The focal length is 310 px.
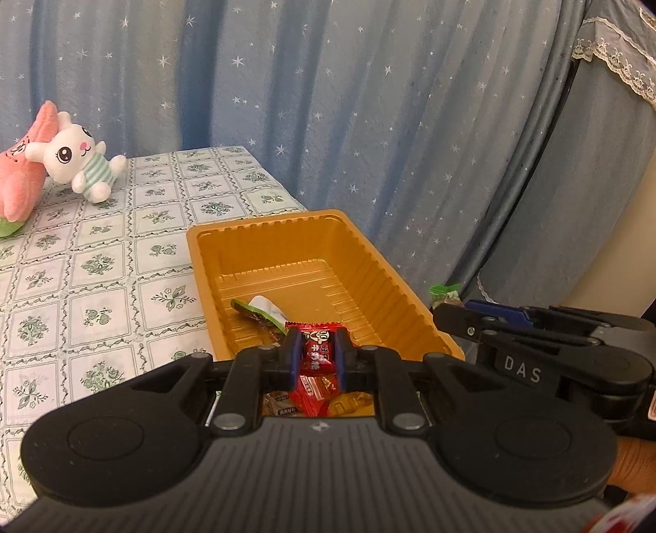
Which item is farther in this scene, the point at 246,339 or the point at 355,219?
the point at 355,219

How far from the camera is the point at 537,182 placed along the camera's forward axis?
84.0 cm

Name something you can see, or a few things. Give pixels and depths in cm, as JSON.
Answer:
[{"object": "red candy", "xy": [316, 349], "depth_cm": 13.3}]

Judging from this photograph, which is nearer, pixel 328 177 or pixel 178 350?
pixel 178 350

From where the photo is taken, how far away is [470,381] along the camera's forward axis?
3.09 inches

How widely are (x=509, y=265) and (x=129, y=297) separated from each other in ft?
3.718

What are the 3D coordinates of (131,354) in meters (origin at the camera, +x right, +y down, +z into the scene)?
(-0.192, 0.097, 0.259)

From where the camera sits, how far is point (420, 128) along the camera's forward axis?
34.86 inches

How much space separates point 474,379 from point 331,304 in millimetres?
298

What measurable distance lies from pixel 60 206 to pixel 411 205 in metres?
1.083

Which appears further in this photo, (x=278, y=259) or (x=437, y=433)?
(x=278, y=259)

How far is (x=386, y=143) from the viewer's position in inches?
31.15

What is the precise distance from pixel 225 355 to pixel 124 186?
44.3cm

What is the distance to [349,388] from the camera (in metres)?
0.098

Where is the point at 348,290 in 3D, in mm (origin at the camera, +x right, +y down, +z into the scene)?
(37, 39, 390)

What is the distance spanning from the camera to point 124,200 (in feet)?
1.483

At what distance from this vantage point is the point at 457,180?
1.010m

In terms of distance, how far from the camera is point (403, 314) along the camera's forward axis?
1.038ft
